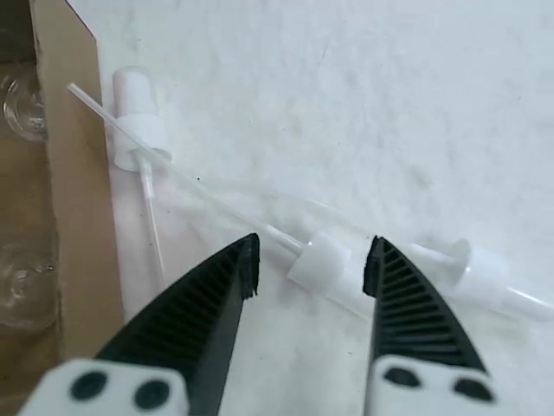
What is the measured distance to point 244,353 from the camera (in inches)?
6.43

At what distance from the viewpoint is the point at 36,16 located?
134 mm

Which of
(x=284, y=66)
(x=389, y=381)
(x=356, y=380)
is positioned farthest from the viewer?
(x=284, y=66)

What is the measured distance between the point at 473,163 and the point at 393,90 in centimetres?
5.1

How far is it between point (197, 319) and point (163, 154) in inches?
3.99

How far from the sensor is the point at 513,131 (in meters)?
0.181

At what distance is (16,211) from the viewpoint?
0.176 m

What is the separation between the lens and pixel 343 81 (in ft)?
0.625

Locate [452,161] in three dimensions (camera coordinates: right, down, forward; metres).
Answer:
(0.076, -0.021, 0.179)

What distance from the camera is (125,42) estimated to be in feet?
0.658

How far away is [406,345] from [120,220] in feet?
0.451

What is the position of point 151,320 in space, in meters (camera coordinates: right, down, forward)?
(-0.032, 0.026, 0.093)

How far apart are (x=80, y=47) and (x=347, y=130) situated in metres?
0.126

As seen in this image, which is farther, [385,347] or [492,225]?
[492,225]

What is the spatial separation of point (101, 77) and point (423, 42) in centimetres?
16.0

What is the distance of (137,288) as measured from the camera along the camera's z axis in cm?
17.1

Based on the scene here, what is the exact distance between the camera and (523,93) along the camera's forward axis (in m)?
0.185

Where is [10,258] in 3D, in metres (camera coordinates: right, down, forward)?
(-0.120, 0.022, 0.171)

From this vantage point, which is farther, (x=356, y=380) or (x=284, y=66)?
(x=284, y=66)

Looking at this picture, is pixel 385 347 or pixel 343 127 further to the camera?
pixel 343 127

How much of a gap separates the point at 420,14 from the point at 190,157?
136 mm

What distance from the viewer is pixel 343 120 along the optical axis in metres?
0.186

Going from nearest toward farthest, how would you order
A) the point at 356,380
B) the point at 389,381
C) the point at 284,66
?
the point at 389,381 → the point at 356,380 → the point at 284,66
